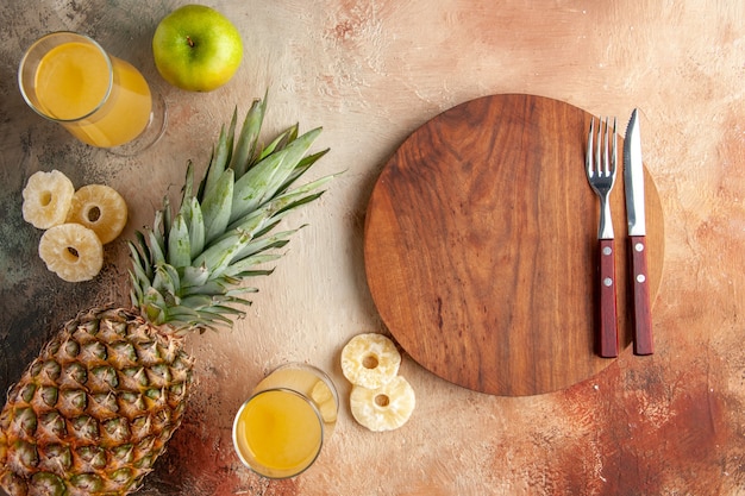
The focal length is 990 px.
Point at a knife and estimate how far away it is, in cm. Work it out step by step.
Pixel: (638, 234)
Edges: (631, 113), (643, 353)
Size in pixels = √((643 - 631)² + (353 - 113)²) = 240 px
True size ≈ 20.4 cm
Depth = focal length × true size / size in pixels = 990 × 20.4 / 240 = 84.2 cm
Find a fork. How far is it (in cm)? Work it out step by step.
Pixel: (606, 230)
Edges: (599, 120), (608, 356)
Size in pixels = √((608 - 599)² + (356 - 120)²) = 236 px
True size ≈ 20.0 cm
Depth = focal length × true size / size in pixels = 990 × 20.0 / 236 = 83.9 cm
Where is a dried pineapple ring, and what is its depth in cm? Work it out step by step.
Pixel: (383, 405)
Edges: (352, 412), (415, 397)
Size in pixels = √((415 - 352)² + (412 - 397)²) = 65 px
True size ≈ 5.6 cm
Depth = focal length × true size / size in pixels = 990 × 5.6 / 65 = 85.3 cm
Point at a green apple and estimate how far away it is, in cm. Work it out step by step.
Pixel: (196, 48)
Edges: (155, 33), (239, 63)
Size in pixels = √((239 - 155)² + (63 - 33)²) = 89 px
True size ≈ 7.5 cm
Depth = focal length × true size / size in pixels = 990 × 7.5 / 89 = 83.4 cm
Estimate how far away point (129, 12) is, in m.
0.882
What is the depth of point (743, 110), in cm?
89.1
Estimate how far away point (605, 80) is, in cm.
88.9
